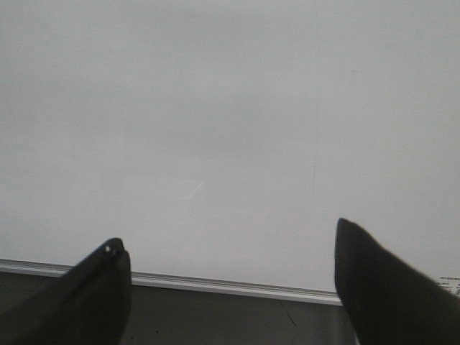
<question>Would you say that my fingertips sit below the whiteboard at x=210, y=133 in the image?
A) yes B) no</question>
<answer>A</answer>
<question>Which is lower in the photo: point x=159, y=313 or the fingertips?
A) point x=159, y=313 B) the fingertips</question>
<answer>A</answer>
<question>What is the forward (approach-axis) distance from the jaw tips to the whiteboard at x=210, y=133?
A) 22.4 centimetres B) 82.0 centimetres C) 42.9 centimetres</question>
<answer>A</answer>
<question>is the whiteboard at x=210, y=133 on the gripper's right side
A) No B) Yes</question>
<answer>A</answer>
